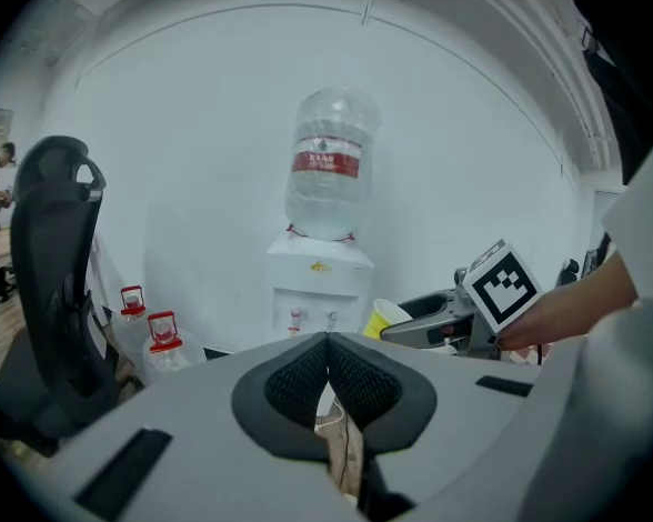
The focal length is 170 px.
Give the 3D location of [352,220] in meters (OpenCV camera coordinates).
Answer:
(0.080, -0.124, 0.499)

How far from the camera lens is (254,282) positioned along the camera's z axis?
70.8 cm

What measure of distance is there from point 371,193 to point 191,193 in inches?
30.01

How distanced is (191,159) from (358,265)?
0.786 meters

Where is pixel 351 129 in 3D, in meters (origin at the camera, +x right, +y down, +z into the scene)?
(0.067, -0.347, 0.369)

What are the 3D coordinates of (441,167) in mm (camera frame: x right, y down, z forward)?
(548, -440, 639)

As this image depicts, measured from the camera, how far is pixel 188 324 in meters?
0.750

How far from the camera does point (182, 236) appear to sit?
608 millimetres

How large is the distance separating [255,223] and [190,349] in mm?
545

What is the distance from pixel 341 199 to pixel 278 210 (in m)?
0.305

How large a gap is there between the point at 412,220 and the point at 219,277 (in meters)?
0.914

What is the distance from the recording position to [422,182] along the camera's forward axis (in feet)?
2.146

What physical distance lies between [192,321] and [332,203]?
3.098 ft

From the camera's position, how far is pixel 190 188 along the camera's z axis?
55.4cm

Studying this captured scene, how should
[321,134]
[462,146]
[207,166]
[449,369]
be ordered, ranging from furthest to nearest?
[462,146] → [207,166] → [321,134] → [449,369]

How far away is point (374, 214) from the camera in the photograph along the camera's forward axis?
0.678 m

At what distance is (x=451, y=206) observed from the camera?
69.8cm

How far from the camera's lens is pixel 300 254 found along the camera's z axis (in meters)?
0.410

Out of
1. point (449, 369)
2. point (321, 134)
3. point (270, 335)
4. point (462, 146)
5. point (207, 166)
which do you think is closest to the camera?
point (449, 369)

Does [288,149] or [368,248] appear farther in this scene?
[368,248]

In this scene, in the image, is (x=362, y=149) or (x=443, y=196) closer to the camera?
(x=362, y=149)

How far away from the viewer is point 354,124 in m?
0.369

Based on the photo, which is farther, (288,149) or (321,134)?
(288,149)
